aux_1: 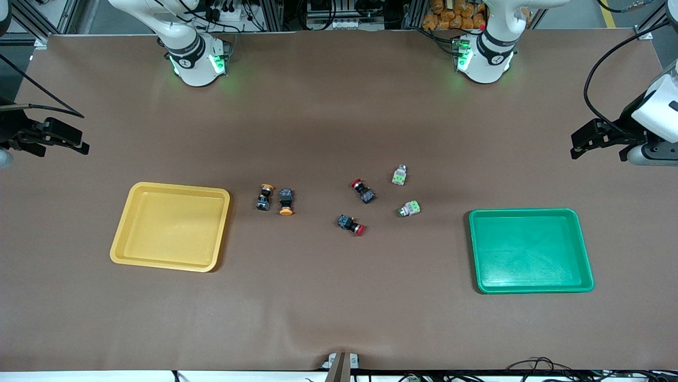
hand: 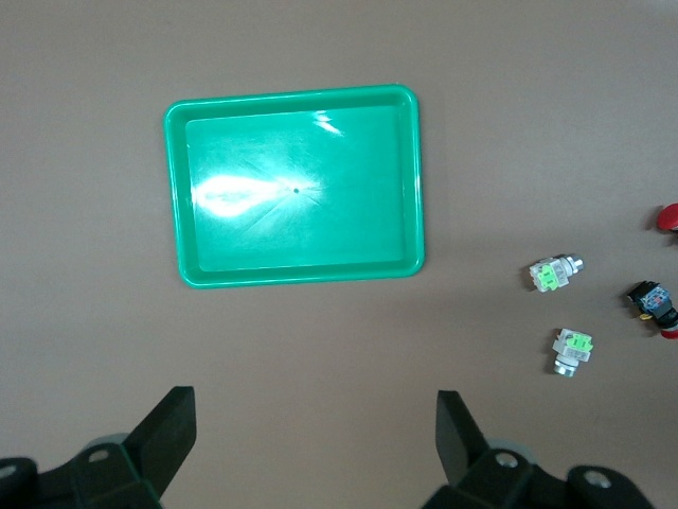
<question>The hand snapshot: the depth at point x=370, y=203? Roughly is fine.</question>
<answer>57 centimeters</answer>
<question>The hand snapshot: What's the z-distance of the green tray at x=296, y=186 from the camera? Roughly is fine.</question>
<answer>57 centimeters</answer>
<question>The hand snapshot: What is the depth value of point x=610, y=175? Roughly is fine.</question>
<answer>56 centimeters</answer>
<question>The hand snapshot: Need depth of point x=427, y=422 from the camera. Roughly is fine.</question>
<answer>61 centimeters</answer>
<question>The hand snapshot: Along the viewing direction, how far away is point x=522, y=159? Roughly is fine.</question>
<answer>56 centimeters</answer>
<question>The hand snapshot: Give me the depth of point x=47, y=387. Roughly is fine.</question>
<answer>61 centimeters</answer>
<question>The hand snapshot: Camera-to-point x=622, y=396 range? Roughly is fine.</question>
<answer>60 centimeters</answer>
